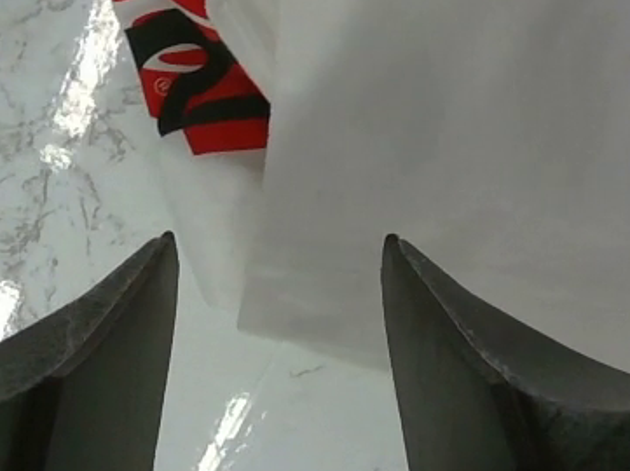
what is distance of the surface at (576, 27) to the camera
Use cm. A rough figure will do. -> Roughly 18cm from the viewpoint.
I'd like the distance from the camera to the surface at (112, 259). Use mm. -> That's 237mm.
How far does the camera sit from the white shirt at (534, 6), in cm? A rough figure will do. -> 18cm or so.
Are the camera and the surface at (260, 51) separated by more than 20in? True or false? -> false
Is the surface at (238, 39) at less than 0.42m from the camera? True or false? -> true
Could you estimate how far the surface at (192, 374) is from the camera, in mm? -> About 256mm from the camera.
